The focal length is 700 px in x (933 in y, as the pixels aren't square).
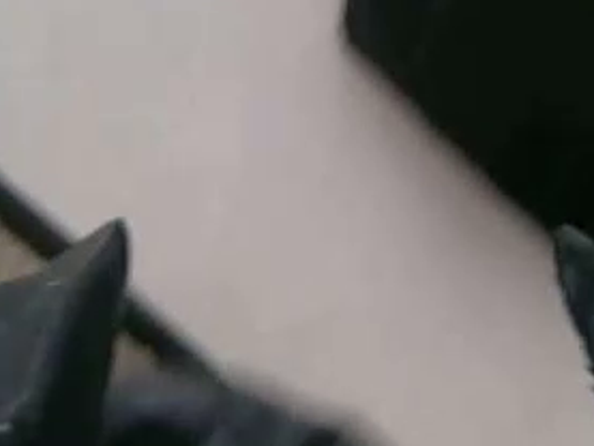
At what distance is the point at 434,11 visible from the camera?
435 mm

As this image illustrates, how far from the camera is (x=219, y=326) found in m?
0.733

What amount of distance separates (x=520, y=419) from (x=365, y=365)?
0.460ft

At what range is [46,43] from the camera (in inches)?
28.19

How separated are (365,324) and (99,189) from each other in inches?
12.79

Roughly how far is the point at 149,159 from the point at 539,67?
0.418m

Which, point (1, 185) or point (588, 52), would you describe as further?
point (1, 185)

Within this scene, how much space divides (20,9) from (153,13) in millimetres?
191

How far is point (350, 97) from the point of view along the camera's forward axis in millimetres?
544

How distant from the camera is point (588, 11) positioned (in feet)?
1.202

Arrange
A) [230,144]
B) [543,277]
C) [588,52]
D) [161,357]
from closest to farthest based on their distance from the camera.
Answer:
[588,52]
[543,277]
[230,144]
[161,357]

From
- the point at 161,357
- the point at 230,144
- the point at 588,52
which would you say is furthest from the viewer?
the point at 161,357

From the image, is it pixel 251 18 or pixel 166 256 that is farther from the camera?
pixel 166 256

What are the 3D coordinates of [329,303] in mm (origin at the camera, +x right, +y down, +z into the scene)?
(29, 56, 638)

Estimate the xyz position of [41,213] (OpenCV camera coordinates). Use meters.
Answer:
(-0.312, -0.008, 0.836)

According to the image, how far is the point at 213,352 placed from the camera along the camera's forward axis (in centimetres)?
75.6

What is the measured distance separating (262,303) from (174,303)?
12.6 centimetres

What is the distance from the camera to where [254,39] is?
22.62 inches

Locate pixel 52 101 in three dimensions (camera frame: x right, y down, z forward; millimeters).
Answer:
(-267, -98, 748)

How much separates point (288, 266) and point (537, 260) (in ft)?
0.749

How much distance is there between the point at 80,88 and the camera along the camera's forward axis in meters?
0.714

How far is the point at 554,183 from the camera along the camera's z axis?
0.398m
